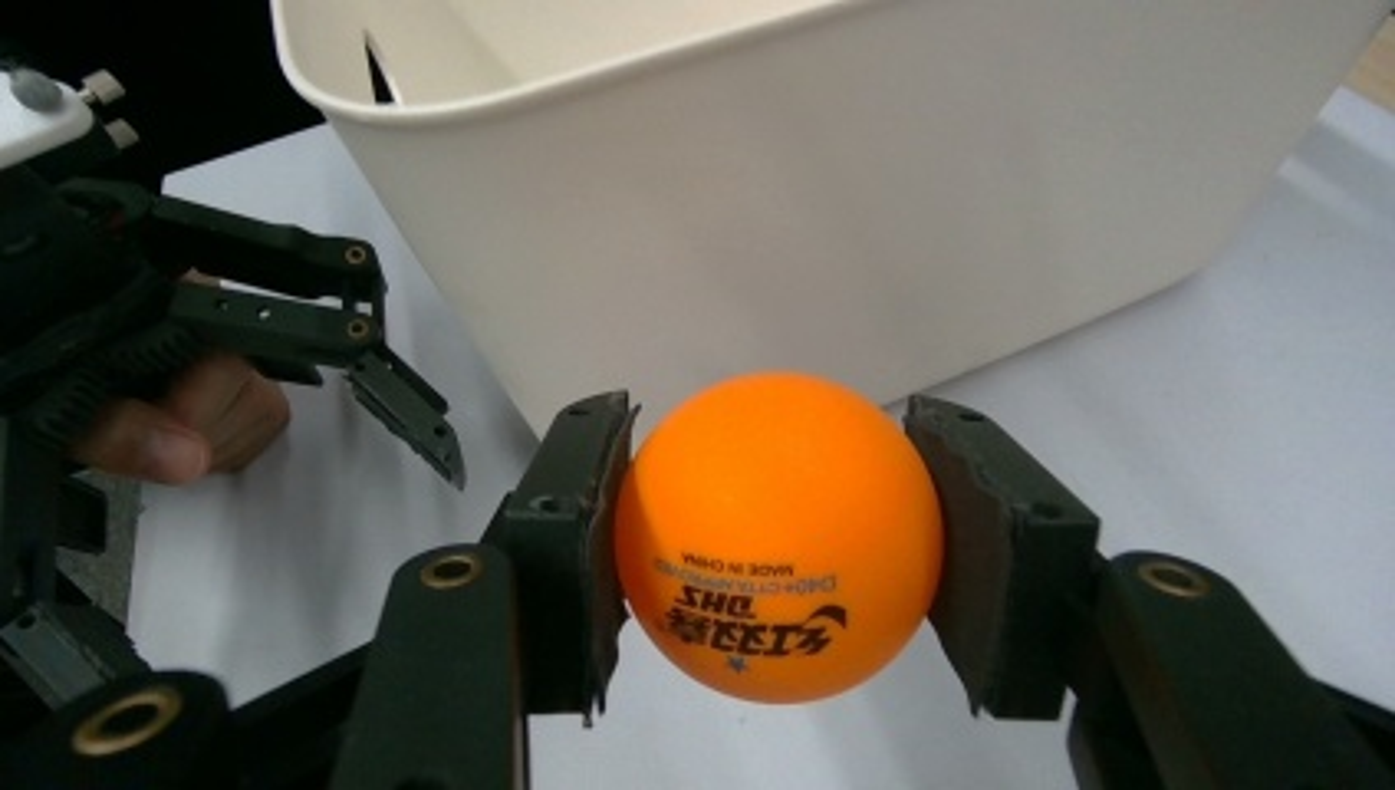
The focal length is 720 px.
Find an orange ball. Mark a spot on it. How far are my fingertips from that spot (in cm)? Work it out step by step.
Where the fingertips would meet: pixel (753, 436), depth ~ 11.2 cm
Orange ball: pixel (778, 534), depth ~ 6.5 cm
Ahead = object depth - fingertip depth = 6.5 - 11.2 = -4.7 cm
Right of the fingertips ~ -0.1 cm
Down from the fingertips ~ 0.6 cm
Total distance = sqrt(ahead**2 + right**2 + down**2) = sqrt((-4.7)**2 + (-0.1)**2 + 0.6**2) = 4.7 cm
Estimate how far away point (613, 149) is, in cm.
11.9
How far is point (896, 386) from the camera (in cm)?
22.2
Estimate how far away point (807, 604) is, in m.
0.065
